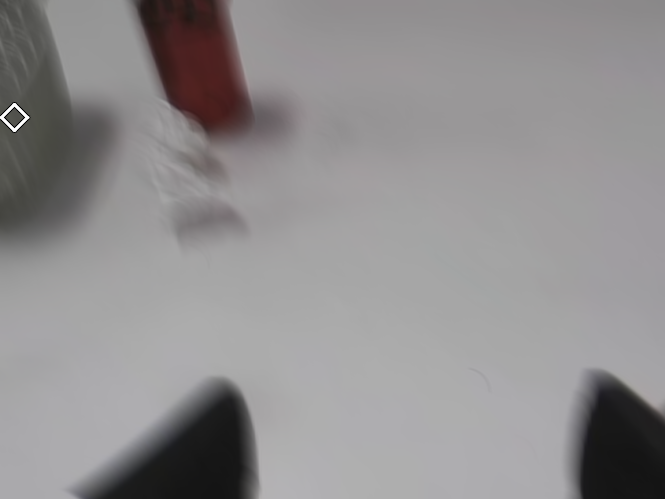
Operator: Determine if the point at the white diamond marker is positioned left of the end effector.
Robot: yep
